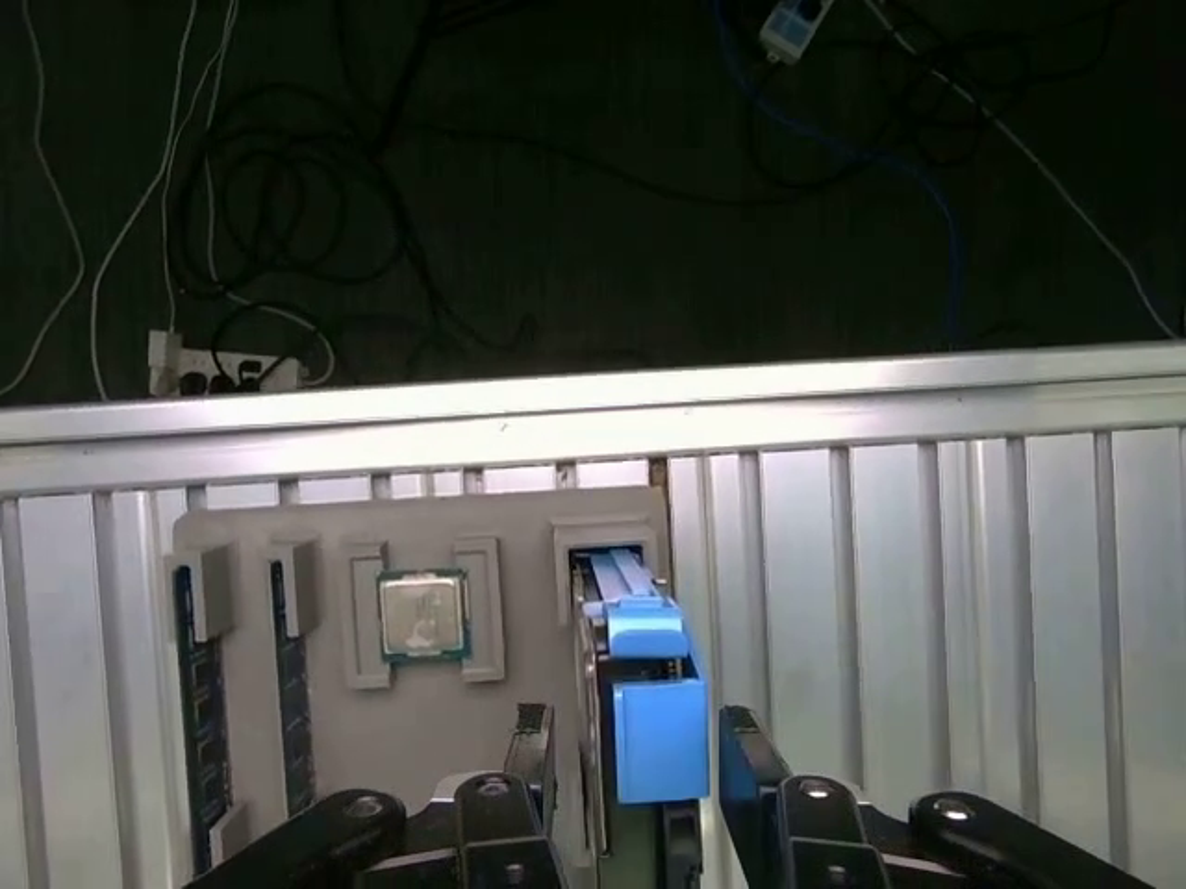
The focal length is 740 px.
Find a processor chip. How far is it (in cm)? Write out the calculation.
Location: (421, 602)
Edge pixels: (421, 570), (424, 657)
Span in pixels = sqrt((424 - 421)^2 + (657 - 570)^2) = 87 px
Actual span: about 3.6 cm
Depth = focal length * actual span / span in pixels = 740 * 3.6 / 87 = 30.6 cm
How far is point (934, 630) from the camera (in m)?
0.323
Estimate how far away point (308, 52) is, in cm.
112.1
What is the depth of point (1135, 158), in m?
1.156
